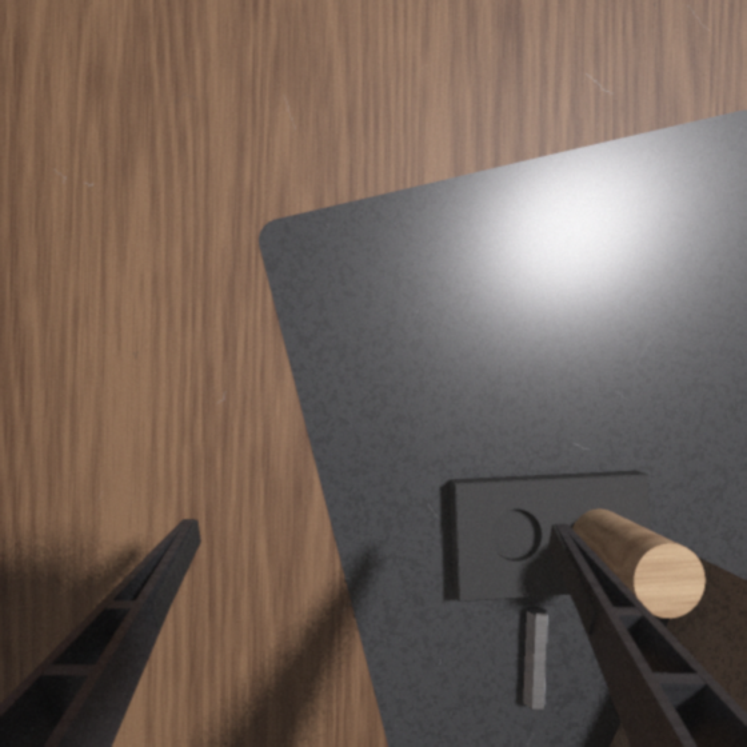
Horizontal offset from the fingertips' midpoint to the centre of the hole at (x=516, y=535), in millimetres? 58 millimetres.
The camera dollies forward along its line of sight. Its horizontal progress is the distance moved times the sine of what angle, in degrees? 4°.
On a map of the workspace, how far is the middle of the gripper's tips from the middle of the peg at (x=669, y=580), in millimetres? 88 millimetres.
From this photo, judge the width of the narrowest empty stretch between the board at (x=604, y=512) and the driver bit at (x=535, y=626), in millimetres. 7 millimetres.
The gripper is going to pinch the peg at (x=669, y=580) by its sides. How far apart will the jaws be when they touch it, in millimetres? 21 millimetres.
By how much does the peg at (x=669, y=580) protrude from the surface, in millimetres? 39 millimetres.
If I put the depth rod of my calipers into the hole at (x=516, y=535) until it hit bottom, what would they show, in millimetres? 4 millimetres.
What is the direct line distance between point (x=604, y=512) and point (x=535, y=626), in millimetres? 48 millimetres.
